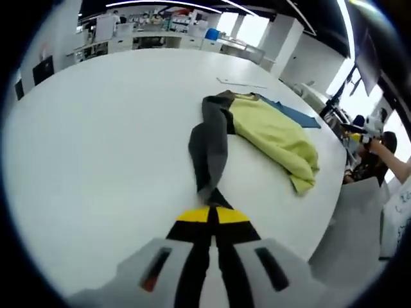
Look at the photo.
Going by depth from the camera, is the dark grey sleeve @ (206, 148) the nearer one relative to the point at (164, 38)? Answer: Yes.
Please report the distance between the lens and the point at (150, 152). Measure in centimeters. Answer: 21.2 centimeters or so.
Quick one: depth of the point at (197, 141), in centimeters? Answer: Its depth is about 24.1 centimeters.
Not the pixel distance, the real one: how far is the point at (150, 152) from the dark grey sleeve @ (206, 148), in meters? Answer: approx 0.096 meters
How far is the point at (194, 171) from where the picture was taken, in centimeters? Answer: Roughly 21.3 centimeters from the viewpoint.
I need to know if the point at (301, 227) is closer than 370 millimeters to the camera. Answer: Yes.
